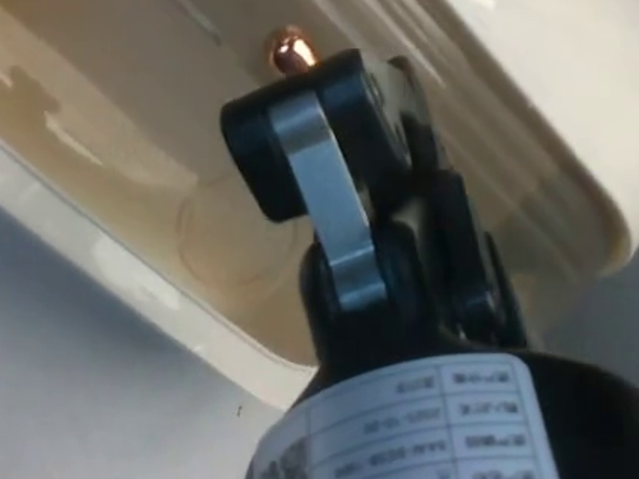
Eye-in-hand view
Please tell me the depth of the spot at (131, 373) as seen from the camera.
around 51.7 cm
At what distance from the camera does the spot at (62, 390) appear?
around 50.0 cm
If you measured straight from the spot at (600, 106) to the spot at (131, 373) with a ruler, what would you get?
around 30.9 cm
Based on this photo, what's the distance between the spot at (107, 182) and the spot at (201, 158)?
around 5.6 cm
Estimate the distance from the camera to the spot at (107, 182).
around 49.5 cm
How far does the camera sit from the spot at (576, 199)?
around 32.0 cm
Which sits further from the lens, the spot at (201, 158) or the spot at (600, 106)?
the spot at (201, 158)
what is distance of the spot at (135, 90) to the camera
around 49.6 cm
